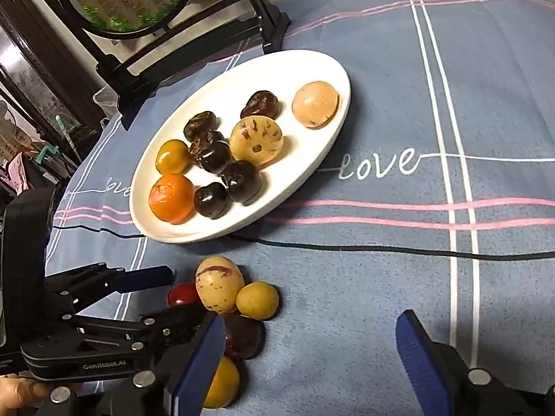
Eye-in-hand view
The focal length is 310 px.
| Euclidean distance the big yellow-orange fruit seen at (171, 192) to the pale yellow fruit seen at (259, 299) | 13.5 cm |
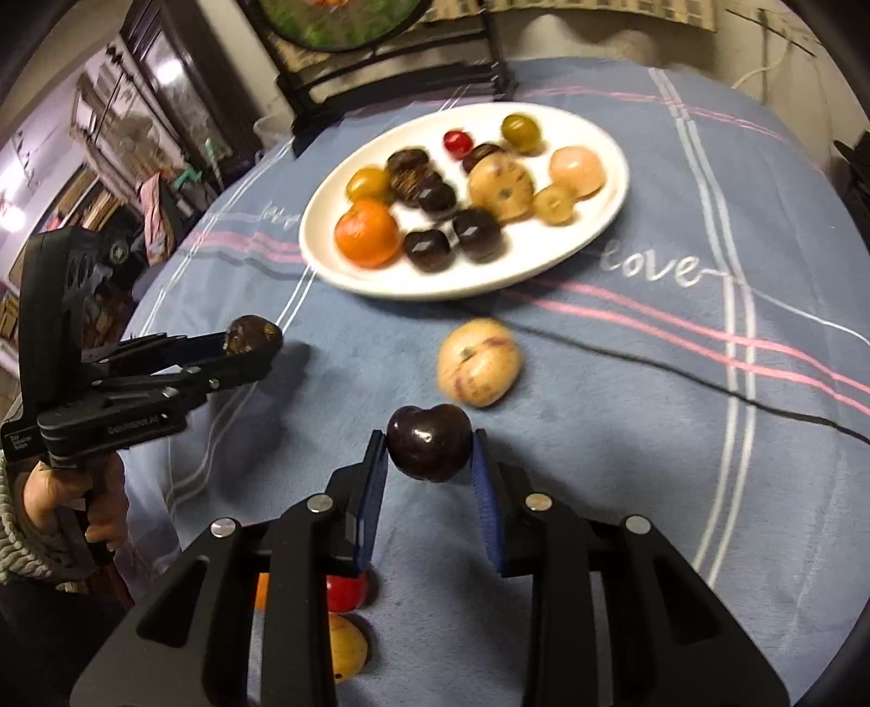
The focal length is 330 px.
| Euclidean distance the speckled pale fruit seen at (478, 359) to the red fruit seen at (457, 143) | 21.7 cm |
